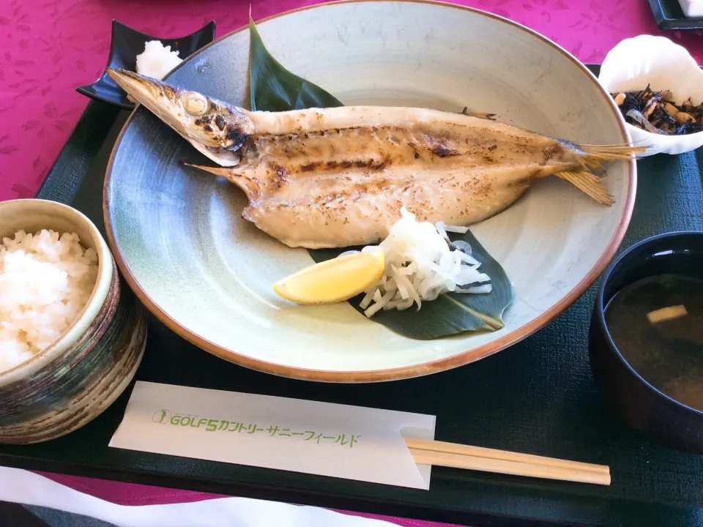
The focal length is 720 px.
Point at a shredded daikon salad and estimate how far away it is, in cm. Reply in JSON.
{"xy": [422, 266], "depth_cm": 33.3}
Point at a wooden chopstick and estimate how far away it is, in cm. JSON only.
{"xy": [504, 462], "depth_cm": 29.4}
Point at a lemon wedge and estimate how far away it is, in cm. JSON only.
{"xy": [333, 279], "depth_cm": 33.2}
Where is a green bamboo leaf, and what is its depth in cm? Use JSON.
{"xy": [411, 319], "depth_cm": 32.9}
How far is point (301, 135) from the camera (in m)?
0.399
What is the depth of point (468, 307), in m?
0.327
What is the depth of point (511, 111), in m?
0.400
